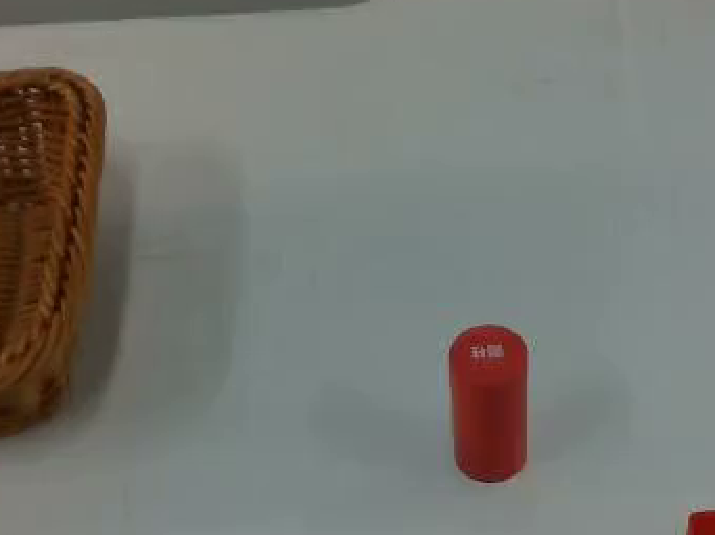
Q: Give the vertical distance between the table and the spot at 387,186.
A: 0.000 m
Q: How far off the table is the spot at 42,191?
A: 0.017 m
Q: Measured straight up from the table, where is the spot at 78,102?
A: 0.066 m
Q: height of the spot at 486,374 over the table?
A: 0.061 m
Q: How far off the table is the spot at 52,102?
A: 0.059 m
